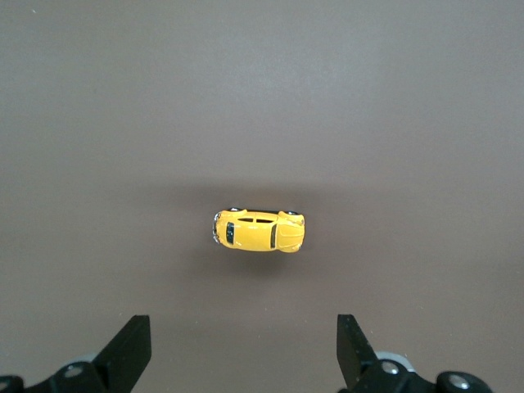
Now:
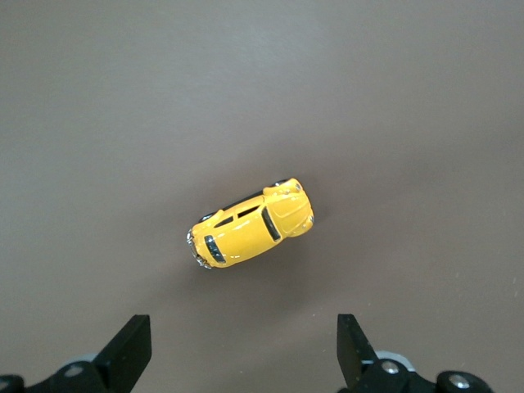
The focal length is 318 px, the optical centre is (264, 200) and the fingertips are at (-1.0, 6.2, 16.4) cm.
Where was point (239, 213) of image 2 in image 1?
[258, 219]
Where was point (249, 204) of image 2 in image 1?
[266, 216]
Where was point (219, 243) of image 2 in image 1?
[235, 231]
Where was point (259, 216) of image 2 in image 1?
[270, 228]
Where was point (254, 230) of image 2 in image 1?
[261, 234]
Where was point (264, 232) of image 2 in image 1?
[267, 239]
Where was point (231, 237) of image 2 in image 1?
[244, 231]
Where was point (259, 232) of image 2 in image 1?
[264, 238]
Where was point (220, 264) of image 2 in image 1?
[227, 244]
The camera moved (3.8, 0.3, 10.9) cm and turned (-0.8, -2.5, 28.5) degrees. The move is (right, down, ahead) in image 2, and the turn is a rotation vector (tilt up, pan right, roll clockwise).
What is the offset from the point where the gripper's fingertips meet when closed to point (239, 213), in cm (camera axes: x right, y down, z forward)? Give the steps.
In image 1: (258, 219)
Lens distortion: small
Corrected for the turn = (258, 219) rotated by (0.8, 2.5, -28.5) degrees = (280, 212)
Parallax in x = 280 - 239 = 41 px
Pixels from centre = 280 - 264 = 16 px
Depth = (focal length * move right - pixels from centre * move ahead) / parallax = (318 * 3.8 - 16 * 10.9) / 41 = (1208.4 - 174.4) / 41 = 1034 / 41 = 25.2 cm
Right of the camera = (x - centre x) * depth / focal length = (239 - 264) * 25.2 / 318 = -2.0 cm
Down from the camera = (y - centre y) * depth / focal length = (213 - 200) * 25.2 / 318 = 1.0 cm
From the fingertips = (right, down, depth) - fingertips = (-2.0, 1.0, 25.2) - (-1.0, 6.2, 16.4) = (-1.0, -5.2, 8.8) cm
Would closing now pinch that exact spot? no
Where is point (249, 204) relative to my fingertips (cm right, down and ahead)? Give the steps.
In image 1: (266, 216)
Lens distortion: small
Corrected for the turn = (266, 216) rotated by (0.8, 2.5, -28.5) degrees = (286, 205)
Parallax in x = 286 - 249 = 37 px
Pixels from centre = 286 - 264 = 22 px
Depth = (focal length * move right - pixels from centre * move ahead) / parallax = (318 * 3.8 - 22 * 10.9) / 37 = (1208.4 - 239.8) / 37 = 968.6 / 37 = 26.2 cm
Right of the camera = (x - centre x) * depth / focal length = (249 - 264) * 26.2 / 318 = -1.2 cm
Down from the camera = (y - centre y) * depth / focal length = (204 - 200) * 26.2 / 318 = 0.3 cm
From the fingertips = (right, down, depth) - fingertips = (-1.2, 0.3, 26.2) - (-1.0, 6.2, 16.4) = (-0.2, -5.9, 9.8) cm
Would closing now pinch that exact spot? no
